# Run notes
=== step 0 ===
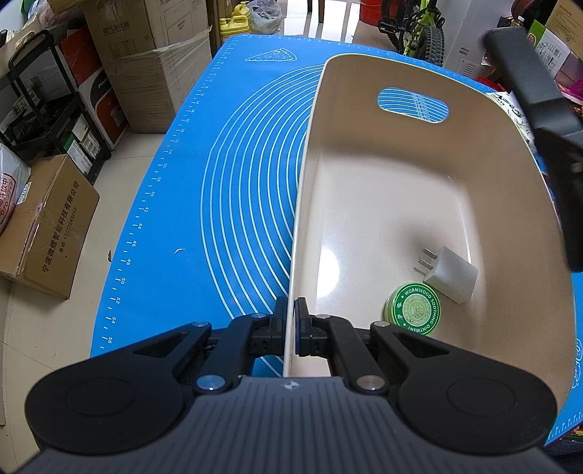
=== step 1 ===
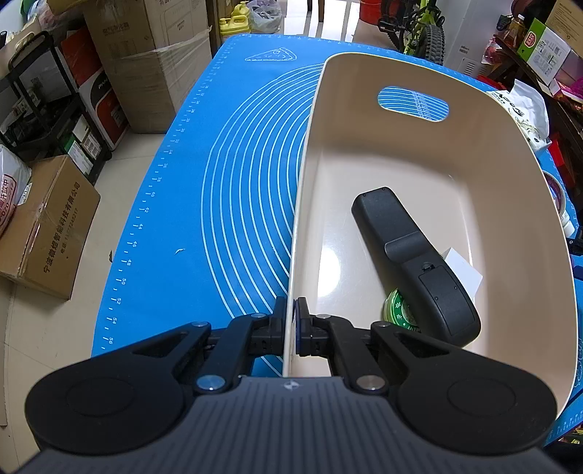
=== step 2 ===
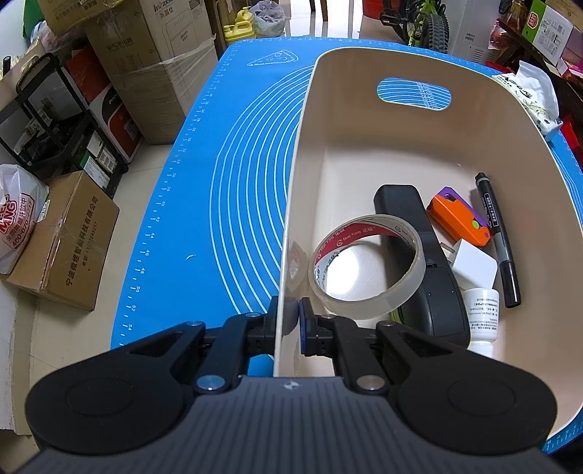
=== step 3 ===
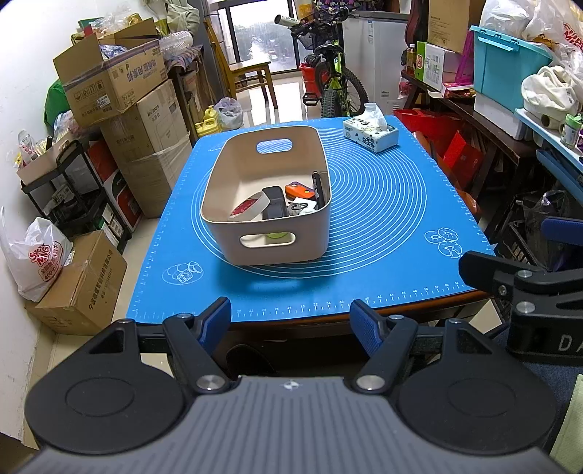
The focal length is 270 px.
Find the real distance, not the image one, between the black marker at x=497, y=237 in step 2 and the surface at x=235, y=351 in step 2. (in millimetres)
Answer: about 246 mm
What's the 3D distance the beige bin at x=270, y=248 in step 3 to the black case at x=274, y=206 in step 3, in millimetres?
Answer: about 108 mm
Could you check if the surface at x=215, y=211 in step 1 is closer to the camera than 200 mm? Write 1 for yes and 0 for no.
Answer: 0
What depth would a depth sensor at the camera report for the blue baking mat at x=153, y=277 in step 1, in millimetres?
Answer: about 228 mm
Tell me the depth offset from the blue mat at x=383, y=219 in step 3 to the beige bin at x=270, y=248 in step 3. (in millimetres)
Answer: about -91 mm
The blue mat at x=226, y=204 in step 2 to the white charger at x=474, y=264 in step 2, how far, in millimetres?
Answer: about 244 mm
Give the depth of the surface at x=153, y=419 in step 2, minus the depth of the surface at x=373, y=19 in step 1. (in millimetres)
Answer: -1426 mm
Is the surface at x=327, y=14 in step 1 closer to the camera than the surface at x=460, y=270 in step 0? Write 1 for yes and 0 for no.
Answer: 0
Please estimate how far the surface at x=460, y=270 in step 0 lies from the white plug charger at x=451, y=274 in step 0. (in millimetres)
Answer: about 12 mm
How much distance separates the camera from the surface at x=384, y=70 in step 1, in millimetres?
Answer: about 211 mm
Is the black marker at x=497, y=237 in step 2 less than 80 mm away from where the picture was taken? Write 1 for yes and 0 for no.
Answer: 0
